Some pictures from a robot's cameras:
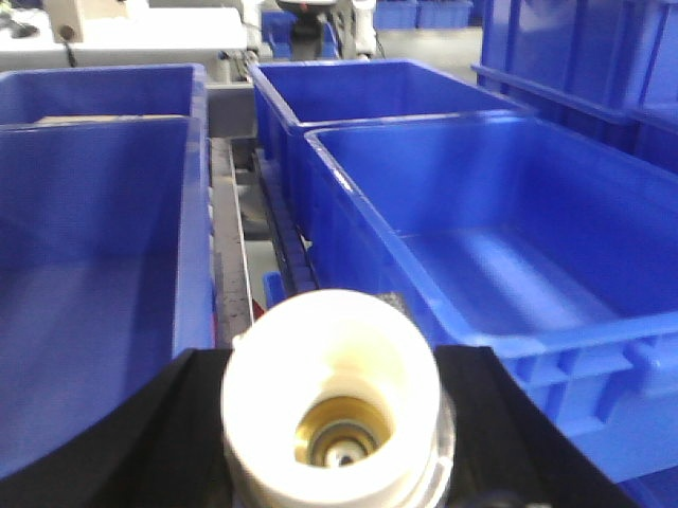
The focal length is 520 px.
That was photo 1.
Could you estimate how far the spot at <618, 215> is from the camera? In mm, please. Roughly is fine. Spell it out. five hundred fifty-six millimetres
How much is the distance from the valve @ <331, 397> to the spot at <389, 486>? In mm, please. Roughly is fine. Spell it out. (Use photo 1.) thirty millimetres
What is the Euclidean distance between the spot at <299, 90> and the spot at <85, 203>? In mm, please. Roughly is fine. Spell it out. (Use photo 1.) five hundred twenty-two millimetres
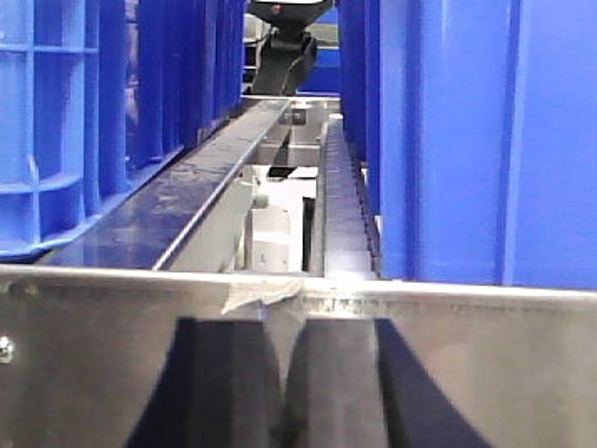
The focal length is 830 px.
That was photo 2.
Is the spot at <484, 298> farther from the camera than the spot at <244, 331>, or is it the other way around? the spot at <484, 298>
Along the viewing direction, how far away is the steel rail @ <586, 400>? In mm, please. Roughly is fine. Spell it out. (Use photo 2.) two hundred forty-eight millimetres
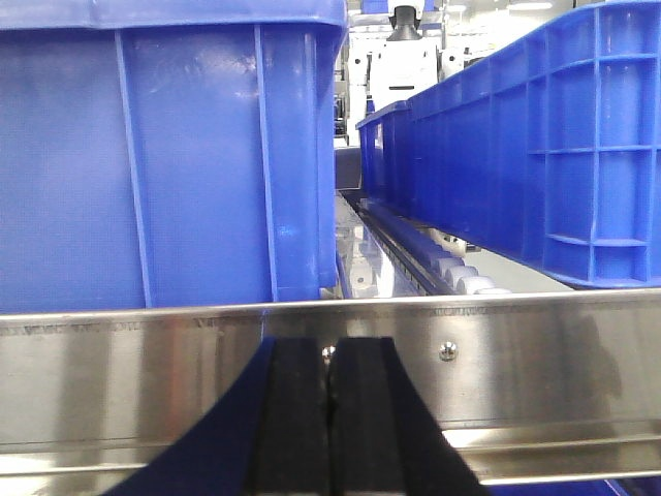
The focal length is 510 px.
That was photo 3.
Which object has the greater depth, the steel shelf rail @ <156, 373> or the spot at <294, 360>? the steel shelf rail @ <156, 373>
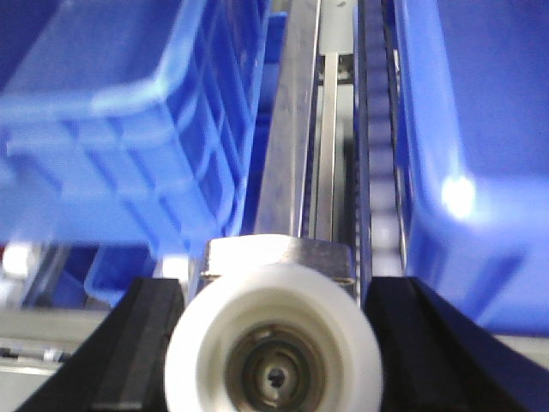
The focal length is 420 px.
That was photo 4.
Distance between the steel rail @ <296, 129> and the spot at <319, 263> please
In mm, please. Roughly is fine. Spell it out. two hundred seventy-six millimetres
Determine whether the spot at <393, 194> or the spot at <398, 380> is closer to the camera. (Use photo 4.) the spot at <398, 380>
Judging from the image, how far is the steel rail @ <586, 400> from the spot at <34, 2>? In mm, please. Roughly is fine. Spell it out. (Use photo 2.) two hundred thirty-two millimetres
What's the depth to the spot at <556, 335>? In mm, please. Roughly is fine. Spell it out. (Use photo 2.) two hundred forty-four millimetres
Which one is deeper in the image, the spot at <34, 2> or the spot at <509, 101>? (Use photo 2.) the spot at <34, 2>
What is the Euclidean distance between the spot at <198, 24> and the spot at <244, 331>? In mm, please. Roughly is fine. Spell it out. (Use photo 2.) six hundred forty-two millimetres
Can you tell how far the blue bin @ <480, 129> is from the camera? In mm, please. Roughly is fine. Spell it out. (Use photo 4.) three hundred seventy-eight millimetres
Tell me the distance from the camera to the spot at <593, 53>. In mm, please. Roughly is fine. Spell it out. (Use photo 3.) two hundred eighty-five millimetres
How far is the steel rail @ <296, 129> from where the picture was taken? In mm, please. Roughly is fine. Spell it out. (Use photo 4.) three hundred eighty-eight millimetres
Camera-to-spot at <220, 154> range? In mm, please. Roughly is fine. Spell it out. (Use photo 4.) three hundred twelve millimetres
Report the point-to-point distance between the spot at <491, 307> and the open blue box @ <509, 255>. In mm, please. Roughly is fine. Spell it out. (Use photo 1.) one hundred eleven millimetres
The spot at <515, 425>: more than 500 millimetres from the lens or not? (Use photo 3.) no
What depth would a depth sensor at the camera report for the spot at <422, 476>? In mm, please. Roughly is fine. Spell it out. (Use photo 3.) seventy millimetres
